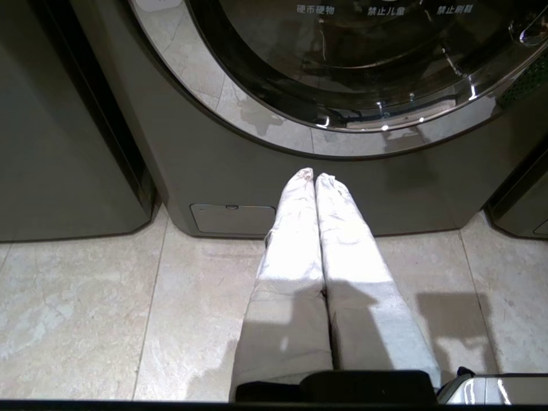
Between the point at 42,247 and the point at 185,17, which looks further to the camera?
the point at 42,247

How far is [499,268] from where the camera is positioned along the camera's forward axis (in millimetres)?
769

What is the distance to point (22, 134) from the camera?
525 mm

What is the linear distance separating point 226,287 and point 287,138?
14.74 inches

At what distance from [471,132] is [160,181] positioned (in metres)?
0.495

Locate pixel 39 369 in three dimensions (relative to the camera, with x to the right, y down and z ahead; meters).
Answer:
(-0.426, 0.298, 0.670)

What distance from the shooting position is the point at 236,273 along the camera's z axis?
0.773m

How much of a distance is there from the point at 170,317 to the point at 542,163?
0.745 meters

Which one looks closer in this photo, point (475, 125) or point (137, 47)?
point (137, 47)

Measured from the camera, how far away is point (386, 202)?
2.244ft

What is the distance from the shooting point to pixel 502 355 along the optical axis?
0.674 metres

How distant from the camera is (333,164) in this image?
0.578 metres

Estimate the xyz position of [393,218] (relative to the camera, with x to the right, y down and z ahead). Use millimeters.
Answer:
(237, 26, 737)

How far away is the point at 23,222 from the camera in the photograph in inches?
28.26

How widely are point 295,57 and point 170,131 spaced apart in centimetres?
20.2

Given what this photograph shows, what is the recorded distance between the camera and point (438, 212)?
0.727 metres

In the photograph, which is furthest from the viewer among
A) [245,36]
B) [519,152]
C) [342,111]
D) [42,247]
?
[42,247]

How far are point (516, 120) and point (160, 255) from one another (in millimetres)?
688

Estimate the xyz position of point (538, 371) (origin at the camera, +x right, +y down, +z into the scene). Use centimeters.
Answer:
(48.0, 30.3, 65.7)

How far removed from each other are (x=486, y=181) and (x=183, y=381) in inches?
25.34

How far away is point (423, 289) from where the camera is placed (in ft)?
2.452

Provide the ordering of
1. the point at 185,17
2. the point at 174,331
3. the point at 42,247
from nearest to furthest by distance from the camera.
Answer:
the point at 185,17 → the point at 174,331 → the point at 42,247

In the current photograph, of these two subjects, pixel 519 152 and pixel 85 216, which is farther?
pixel 85 216
